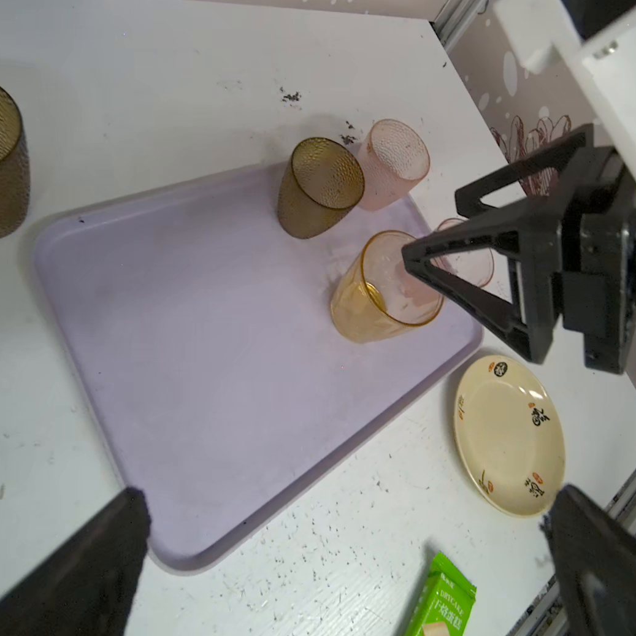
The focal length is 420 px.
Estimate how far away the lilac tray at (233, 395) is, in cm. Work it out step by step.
Physical span ≈ 27.5 cm
Edge pixels: (204, 179), (329, 470)
Apparent span = sqrt((329 - 204)^2 + (470 - 179)^2) = 317 px
Depth = focal length * physical span / apparent span = 420 * 27.5 / 317 = 36.4 cm
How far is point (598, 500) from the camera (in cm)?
48.0
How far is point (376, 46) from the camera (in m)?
0.623
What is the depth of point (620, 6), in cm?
13.2
